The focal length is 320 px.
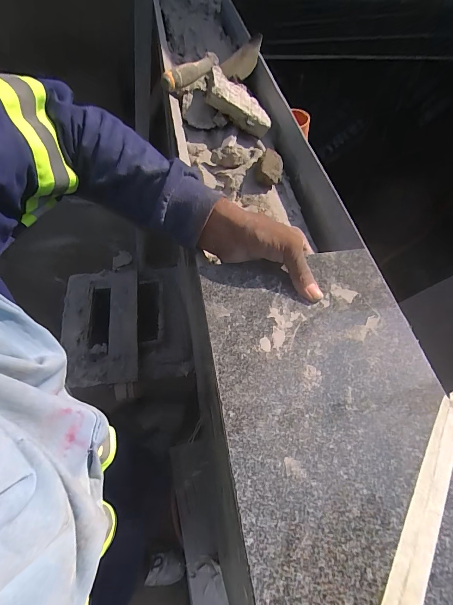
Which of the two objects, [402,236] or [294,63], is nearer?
[294,63]

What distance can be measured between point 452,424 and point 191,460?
1.123m

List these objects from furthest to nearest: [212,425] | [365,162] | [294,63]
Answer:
[365,162]
[212,425]
[294,63]

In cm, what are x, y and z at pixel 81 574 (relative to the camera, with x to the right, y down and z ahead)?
(-10.0, 18.8, 21.8)

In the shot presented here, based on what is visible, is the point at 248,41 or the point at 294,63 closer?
the point at 248,41

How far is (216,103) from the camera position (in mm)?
530

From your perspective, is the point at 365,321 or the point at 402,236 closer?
the point at 365,321

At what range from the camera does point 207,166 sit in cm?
51.8

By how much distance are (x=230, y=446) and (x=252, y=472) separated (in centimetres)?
2.5

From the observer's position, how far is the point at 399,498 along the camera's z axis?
9.54 inches

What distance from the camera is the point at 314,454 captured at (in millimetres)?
256

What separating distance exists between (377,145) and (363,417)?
147.1 cm

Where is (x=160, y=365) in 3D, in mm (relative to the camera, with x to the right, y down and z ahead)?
(-241, 231, 1160)

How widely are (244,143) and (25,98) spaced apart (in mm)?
360

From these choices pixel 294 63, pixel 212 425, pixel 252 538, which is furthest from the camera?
pixel 212 425

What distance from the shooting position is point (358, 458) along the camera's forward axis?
0.256 m

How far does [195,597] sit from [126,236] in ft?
5.165

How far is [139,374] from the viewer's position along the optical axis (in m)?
1.154

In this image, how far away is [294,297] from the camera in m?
0.336

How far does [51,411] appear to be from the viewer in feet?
0.725

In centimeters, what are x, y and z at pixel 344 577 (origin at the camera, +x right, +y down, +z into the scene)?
(8.1, 18.8, 21.5)

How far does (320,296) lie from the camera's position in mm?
335

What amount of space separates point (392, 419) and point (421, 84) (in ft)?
4.633
